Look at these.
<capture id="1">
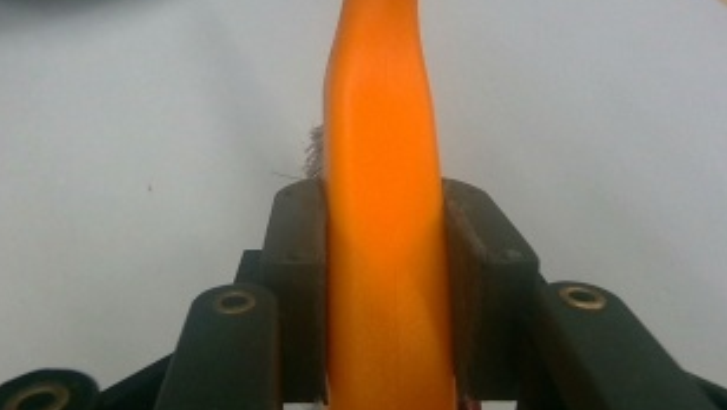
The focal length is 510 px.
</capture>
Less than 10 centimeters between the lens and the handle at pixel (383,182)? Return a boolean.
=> True
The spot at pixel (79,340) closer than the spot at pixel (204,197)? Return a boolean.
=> True
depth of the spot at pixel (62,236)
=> Roughly 19.7 centimeters from the viewpoint.
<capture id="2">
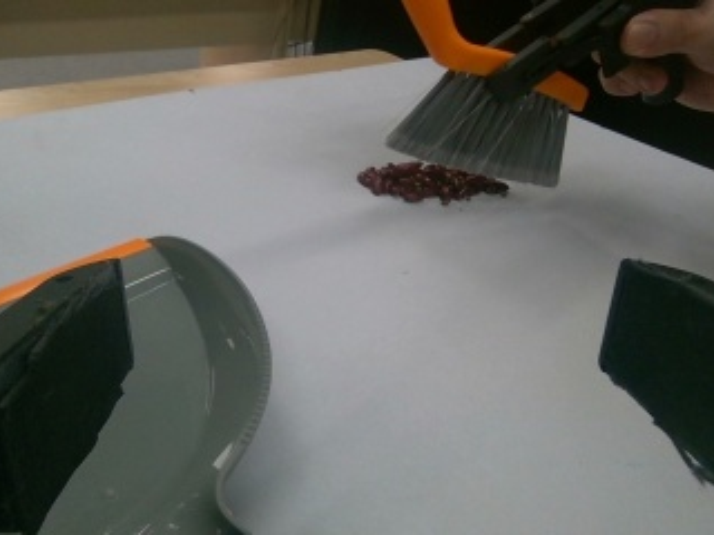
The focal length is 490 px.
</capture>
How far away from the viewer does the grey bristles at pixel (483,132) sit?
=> It's about 32.6 centimeters away.
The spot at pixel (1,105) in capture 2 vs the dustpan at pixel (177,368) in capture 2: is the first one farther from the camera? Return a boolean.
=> True
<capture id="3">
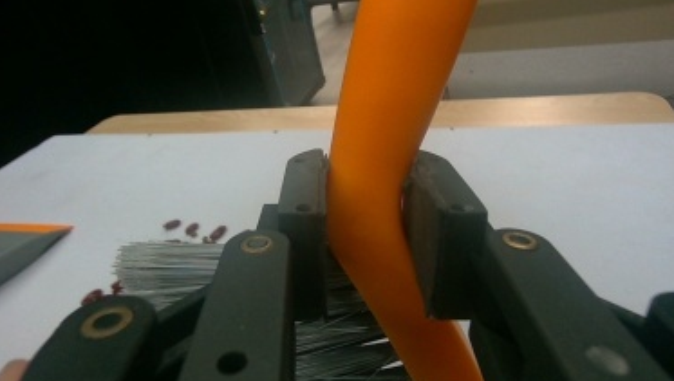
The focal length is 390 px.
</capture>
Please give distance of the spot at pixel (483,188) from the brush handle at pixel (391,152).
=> They're about 25.2 centimeters apart.
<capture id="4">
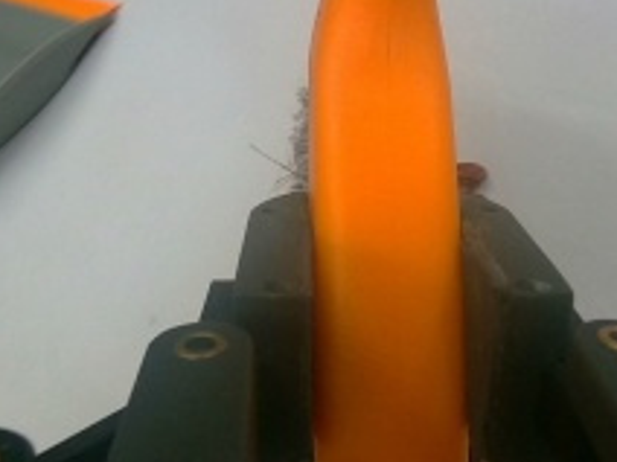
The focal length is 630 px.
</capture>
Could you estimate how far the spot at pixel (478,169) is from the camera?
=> 19.2 centimeters from the camera.
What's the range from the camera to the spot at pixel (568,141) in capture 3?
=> That's 34.2 centimeters.
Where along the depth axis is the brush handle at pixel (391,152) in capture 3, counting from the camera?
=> That's 8.6 centimeters.
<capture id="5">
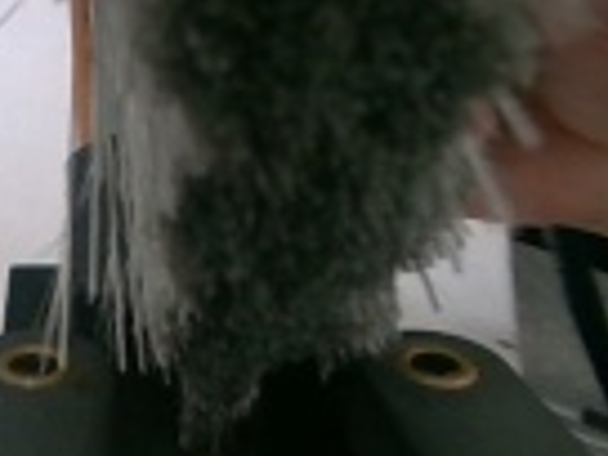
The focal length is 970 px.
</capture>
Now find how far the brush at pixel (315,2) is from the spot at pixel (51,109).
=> Estimated: 37.4 centimeters.
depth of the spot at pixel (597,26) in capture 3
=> Close to 121.1 centimeters.
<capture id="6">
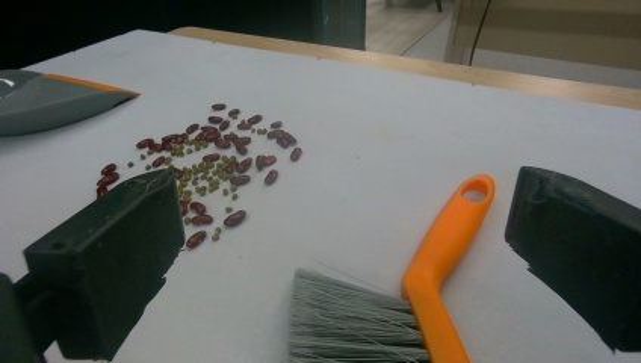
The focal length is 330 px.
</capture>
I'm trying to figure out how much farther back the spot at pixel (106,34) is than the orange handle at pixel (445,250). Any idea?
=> Around 94.5 centimeters deeper.
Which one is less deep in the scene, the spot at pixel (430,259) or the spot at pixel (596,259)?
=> That's the spot at pixel (596,259).
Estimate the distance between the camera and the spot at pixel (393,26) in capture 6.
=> Somewhere near 275.9 centimeters.
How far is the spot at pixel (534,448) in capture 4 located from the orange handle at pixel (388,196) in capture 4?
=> Around 3.7 centimeters, point to point.
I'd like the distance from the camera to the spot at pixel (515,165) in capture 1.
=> Close to 22.0 centimeters.
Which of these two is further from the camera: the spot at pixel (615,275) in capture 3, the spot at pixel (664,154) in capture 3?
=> The spot at pixel (664,154) in capture 3 is further.
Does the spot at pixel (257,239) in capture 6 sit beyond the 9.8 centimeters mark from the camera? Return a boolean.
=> True
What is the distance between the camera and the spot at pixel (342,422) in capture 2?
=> The spot at pixel (342,422) in capture 2 sits about 20.1 centimeters away.
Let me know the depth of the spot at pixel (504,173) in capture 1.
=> Estimated at 21.8 centimeters.
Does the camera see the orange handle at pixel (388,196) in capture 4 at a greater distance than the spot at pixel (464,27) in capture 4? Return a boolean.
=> False
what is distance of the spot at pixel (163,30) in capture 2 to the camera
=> Maybe 145.0 centimeters.
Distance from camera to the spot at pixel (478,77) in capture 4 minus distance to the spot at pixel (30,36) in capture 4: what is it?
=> Something like -9.0 centimeters.
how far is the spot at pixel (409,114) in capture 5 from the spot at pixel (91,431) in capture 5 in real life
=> They're about 3.1 centimeters apart.
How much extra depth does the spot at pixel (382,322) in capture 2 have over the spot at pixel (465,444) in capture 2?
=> Something like 4.7 centimeters.
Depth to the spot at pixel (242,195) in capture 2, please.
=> That's 31.8 centimeters.
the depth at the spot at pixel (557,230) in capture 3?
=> Its depth is about 26.6 centimeters.
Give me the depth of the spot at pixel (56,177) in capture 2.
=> Maybe 28.9 centimeters.
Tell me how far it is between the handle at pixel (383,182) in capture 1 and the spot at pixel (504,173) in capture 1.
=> Roughly 14.9 centimeters in a straight line.
